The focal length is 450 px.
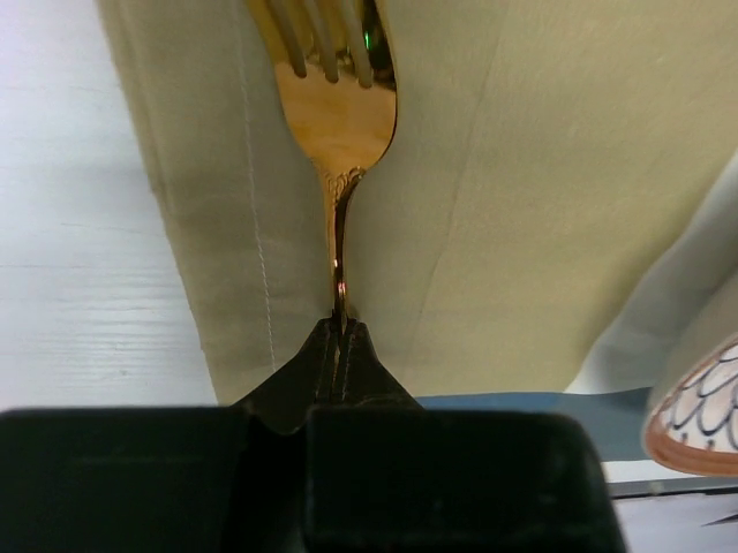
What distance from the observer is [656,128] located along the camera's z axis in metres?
0.109

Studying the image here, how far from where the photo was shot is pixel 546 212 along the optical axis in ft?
0.410

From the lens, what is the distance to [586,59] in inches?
3.74

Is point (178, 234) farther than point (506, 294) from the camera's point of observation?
No

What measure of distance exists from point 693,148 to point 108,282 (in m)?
0.164

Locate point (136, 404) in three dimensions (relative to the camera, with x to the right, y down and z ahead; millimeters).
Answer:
(-92, 51, 185)

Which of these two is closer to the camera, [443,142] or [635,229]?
[443,142]

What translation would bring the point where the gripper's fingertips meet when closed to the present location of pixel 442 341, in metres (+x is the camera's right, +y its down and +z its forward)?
(0.035, 0.005, 0.016)

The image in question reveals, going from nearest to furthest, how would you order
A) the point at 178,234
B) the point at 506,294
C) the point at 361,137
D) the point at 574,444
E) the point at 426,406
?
the point at 574,444 < the point at 361,137 < the point at 178,234 < the point at 506,294 < the point at 426,406

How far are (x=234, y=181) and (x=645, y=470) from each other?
13.27 inches

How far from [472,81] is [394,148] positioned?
2.2cm

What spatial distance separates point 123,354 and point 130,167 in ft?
0.266

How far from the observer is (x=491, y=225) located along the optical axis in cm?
12.7

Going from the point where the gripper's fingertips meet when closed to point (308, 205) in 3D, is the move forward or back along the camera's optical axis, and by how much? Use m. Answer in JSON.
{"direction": "back", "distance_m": 0.033}

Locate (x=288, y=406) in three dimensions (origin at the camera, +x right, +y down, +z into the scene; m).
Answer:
(-0.013, 0.022, 0.079)

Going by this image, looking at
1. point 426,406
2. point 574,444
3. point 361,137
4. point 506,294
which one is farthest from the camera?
point 426,406

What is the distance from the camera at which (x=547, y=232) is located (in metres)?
0.131

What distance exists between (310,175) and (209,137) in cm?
2.4

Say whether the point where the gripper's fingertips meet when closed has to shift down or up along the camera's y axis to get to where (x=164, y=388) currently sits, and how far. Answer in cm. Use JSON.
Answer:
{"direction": "down", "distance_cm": 2.6}

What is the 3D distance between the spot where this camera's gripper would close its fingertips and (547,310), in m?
0.071

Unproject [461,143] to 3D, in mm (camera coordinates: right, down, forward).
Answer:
(24, -33, 107)

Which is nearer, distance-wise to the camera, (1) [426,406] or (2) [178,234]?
(2) [178,234]

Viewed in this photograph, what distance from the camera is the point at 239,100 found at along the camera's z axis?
0.095 m

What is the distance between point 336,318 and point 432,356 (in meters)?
0.049

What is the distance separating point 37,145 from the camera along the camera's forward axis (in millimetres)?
100

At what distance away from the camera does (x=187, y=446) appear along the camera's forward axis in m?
0.032

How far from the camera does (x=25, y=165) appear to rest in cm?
10.3
